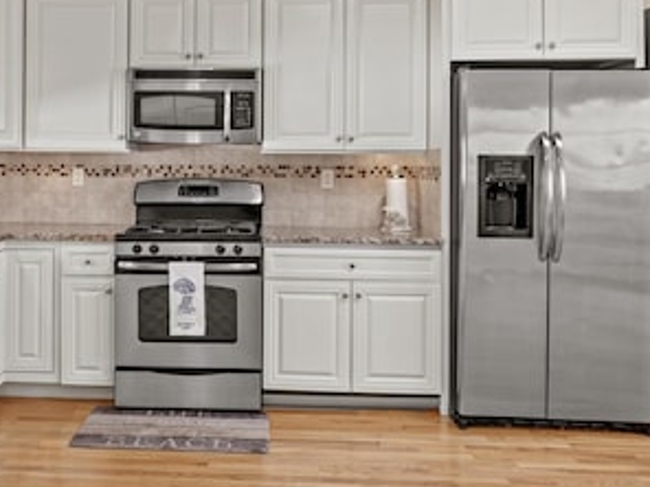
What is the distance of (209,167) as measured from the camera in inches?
189

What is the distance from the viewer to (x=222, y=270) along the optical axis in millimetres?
4175

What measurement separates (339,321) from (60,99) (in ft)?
6.42

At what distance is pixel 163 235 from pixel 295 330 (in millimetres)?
841

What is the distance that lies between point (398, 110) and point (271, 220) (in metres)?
0.98

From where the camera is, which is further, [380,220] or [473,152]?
[380,220]

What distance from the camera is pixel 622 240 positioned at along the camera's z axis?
4173mm

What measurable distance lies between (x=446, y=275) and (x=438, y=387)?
1.90 ft

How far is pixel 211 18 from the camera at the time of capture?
173 inches

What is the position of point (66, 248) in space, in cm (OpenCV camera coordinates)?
(-136, 3, 420)

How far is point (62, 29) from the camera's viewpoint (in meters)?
4.34

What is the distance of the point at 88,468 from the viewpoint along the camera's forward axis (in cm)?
336

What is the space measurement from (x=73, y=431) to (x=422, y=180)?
7.75ft

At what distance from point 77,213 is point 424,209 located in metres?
2.04

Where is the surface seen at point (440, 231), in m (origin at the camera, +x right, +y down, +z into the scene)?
(0.59, -0.07, 4.41)

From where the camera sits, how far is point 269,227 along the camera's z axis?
473cm

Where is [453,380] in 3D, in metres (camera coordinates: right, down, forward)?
(0.63, 0.68, 4.33)

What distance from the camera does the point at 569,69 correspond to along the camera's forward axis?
4.38 metres

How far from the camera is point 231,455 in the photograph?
3612 mm

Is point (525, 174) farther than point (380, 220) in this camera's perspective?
No
